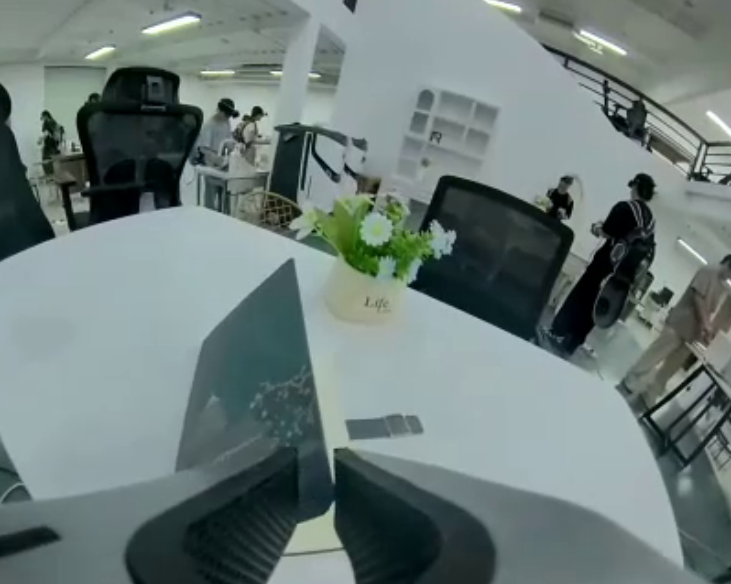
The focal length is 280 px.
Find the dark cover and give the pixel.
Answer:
(257, 378)

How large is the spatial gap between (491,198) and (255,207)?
10.078 feet

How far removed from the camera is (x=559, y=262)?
2.700ft

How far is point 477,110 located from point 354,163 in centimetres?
154.8

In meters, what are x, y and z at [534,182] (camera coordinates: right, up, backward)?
(1.997, 1.284, -2.987)

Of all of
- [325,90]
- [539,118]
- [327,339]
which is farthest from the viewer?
[325,90]

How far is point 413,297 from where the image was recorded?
53.4 centimetres

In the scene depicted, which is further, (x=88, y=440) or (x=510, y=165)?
(x=510, y=165)

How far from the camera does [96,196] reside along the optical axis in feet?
2.31

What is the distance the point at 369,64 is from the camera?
3.05 metres

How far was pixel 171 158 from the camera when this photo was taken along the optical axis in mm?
948

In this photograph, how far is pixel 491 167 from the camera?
303.5 cm

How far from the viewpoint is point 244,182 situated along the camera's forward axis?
2.70 meters

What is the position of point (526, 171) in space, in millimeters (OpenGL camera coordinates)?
(1898, 1398, -2959)

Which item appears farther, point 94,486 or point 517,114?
point 517,114

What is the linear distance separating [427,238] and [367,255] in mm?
81

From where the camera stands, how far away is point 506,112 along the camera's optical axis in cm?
277.2

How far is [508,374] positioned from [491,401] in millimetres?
88
